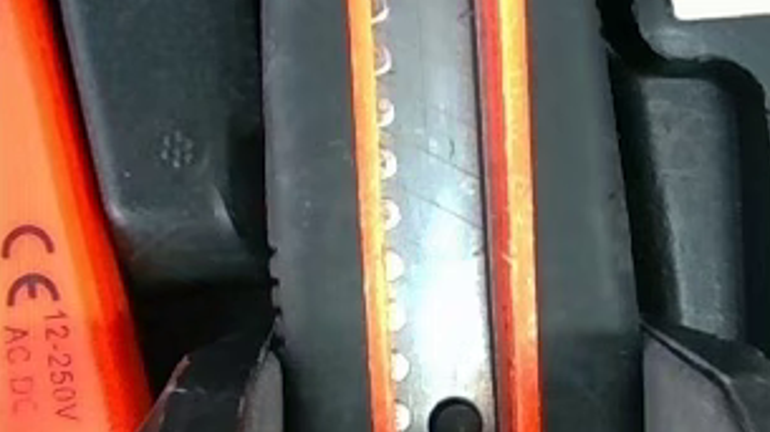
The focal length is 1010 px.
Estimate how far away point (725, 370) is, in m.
0.09
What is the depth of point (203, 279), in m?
0.10
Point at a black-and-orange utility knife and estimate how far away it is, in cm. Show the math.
Location: (445, 175)
Opposite edges: (278, 288), (632, 288)
Apparent span = 632 - 278 = 354 px
Physical span ≈ 3.4 cm
Distance from the camera = focal length * physical span / apparent span = 1010 * 3.4 / 354 = 9.7 cm
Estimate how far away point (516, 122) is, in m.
0.10
